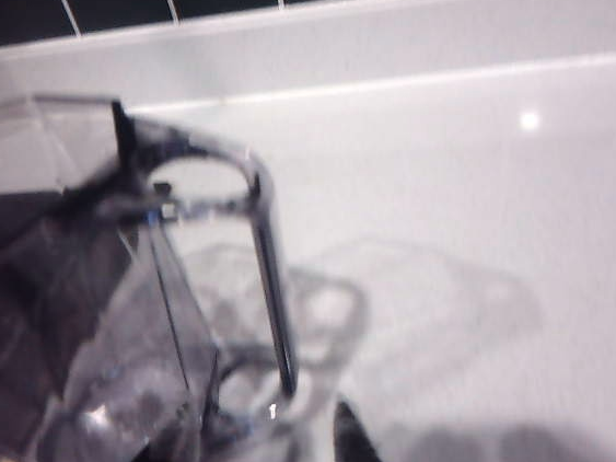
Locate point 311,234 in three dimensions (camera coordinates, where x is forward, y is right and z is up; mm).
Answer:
(237, 2, -2)

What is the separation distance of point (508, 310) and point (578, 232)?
0.178ft

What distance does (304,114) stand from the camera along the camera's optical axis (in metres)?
0.338

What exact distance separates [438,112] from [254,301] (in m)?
0.178

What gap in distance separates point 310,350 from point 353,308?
25 mm

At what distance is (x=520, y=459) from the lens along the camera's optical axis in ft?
0.468

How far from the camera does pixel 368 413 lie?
0.161 metres

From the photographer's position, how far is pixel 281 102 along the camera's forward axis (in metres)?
0.358

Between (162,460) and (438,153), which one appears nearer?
(162,460)

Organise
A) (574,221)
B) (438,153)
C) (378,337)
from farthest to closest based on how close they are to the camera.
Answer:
(438,153) > (574,221) > (378,337)

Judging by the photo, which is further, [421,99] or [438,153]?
[421,99]

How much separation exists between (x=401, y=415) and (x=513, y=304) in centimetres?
6.2

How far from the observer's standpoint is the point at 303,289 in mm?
209

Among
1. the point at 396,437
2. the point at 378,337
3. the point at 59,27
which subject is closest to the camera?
the point at 396,437

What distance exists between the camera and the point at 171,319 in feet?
0.677

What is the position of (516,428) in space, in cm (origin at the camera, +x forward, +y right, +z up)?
(14.9, 6.2, -5.9)

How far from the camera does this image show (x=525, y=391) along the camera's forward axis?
0.518 ft

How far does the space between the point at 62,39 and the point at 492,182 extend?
32.4 cm

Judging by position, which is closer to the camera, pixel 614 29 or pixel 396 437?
pixel 396 437

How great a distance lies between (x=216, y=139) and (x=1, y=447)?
201 millimetres

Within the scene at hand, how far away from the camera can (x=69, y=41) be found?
0.368 m

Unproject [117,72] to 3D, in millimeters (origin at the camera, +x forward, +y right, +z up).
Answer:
(368, -141, 117)

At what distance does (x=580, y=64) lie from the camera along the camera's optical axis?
0.322 m
